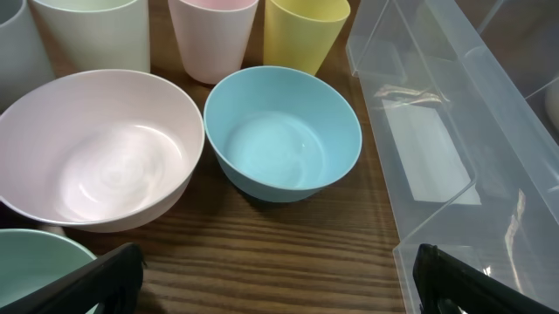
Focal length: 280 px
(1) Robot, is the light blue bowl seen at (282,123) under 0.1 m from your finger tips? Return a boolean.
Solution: false
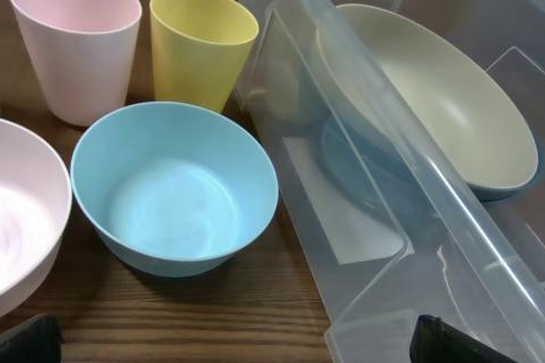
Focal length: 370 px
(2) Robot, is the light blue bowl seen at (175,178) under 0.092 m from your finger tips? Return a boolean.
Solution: false
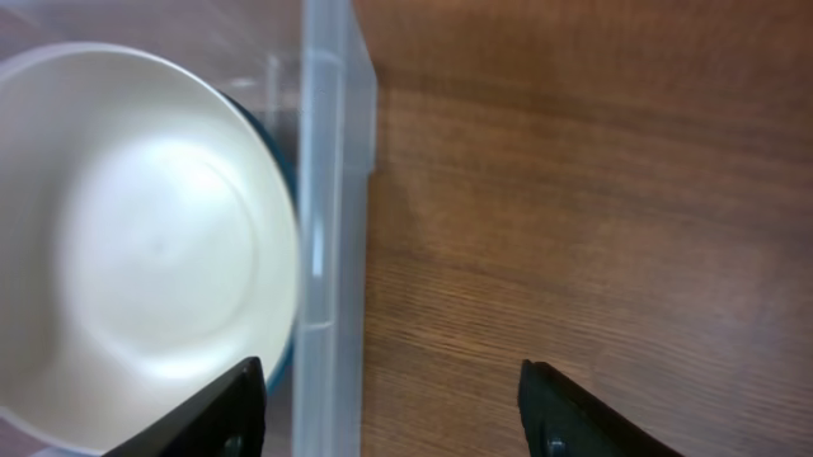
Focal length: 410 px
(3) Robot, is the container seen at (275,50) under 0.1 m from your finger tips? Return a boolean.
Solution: false
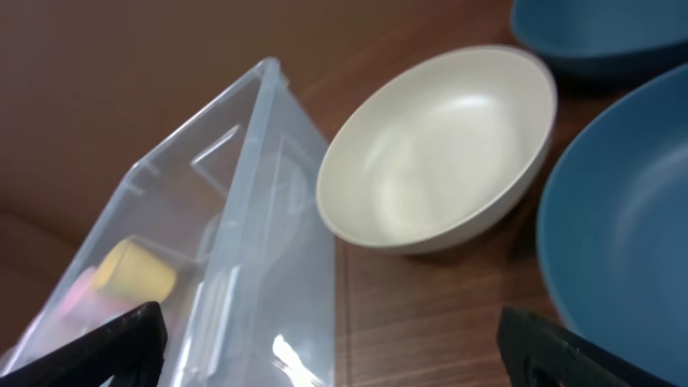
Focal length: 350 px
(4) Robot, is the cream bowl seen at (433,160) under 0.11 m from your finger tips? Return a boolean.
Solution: false
